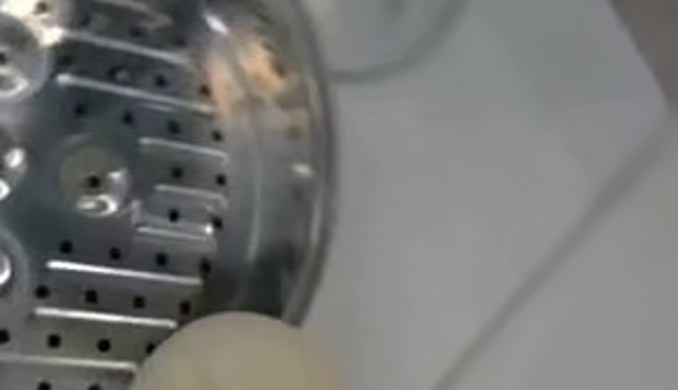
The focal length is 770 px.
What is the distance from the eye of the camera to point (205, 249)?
389 mm

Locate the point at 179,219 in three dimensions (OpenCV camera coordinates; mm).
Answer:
(-82, 12, 385)

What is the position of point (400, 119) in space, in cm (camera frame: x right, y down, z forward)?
(4.6, -6.0, 64.7)

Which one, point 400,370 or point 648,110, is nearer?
point 400,370

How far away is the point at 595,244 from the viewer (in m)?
0.697

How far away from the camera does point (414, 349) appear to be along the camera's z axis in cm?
62.5

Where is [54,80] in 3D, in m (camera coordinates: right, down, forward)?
(-0.139, -0.057, 0.365)

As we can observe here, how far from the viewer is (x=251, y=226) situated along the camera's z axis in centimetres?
38.8

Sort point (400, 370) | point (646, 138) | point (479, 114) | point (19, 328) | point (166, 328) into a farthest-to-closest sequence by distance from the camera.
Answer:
point (646, 138)
point (479, 114)
point (400, 370)
point (166, 328)
point (19, 328)

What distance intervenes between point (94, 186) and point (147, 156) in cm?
3.2

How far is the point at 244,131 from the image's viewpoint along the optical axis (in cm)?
39.9

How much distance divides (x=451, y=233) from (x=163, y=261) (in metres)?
0.333

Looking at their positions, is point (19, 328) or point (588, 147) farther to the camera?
point (588, 147)

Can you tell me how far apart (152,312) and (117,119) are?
9.8 centimetres

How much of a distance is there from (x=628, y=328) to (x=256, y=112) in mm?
345

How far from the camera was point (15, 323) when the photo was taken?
1.112ft

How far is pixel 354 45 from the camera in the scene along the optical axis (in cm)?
62.2

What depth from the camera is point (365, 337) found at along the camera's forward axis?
0.602 meters

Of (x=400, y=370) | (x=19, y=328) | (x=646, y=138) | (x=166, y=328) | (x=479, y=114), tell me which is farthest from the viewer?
(x=646, y=138)

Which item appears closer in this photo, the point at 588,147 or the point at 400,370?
the point at 400,370

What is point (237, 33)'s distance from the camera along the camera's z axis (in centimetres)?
38.9

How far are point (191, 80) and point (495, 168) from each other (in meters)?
0.361

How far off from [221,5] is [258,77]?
0.040m
